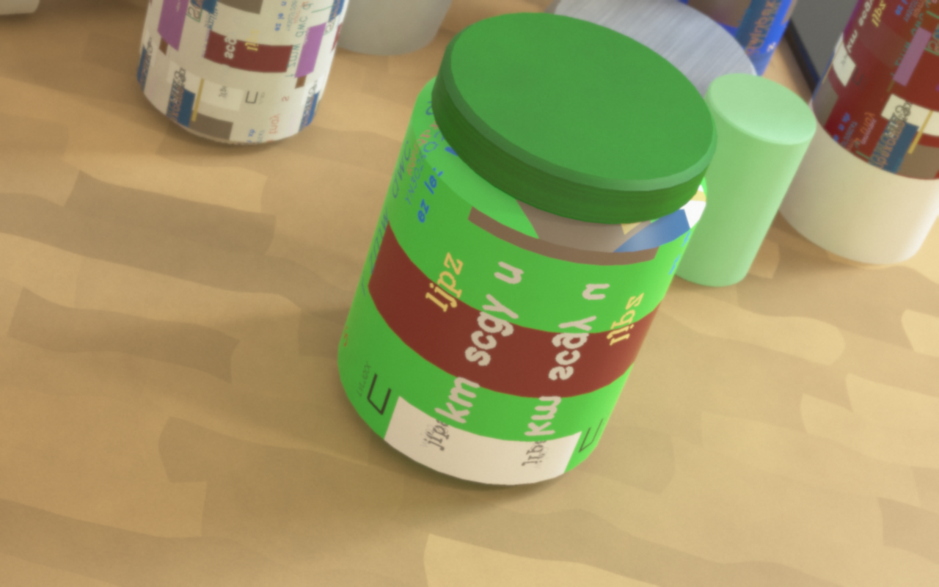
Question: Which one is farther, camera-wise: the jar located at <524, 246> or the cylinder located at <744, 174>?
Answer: The cylinder

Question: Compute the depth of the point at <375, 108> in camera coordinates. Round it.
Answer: Around 27 in

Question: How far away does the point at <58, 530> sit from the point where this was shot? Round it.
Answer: Around 20 in

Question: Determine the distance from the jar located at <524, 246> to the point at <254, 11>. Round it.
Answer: Around 6 in

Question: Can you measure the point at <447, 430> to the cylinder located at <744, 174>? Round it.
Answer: Around 6 in

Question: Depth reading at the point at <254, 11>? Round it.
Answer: Around 24 in

